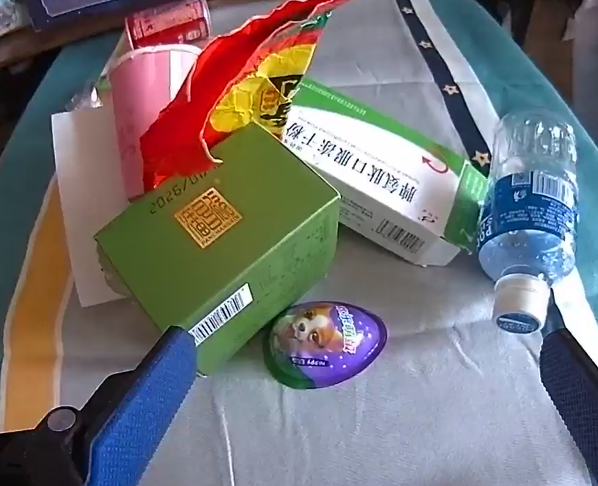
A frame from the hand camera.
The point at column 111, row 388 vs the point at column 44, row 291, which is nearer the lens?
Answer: Pretty sure it's the point at column 111, row 388.
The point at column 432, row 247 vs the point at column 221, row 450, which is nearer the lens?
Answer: Pretty sure it's the point at column 221, row 450.
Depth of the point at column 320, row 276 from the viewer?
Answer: Roughly 0.238 m.
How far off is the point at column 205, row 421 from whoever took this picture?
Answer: About 0.218 m from the camera.
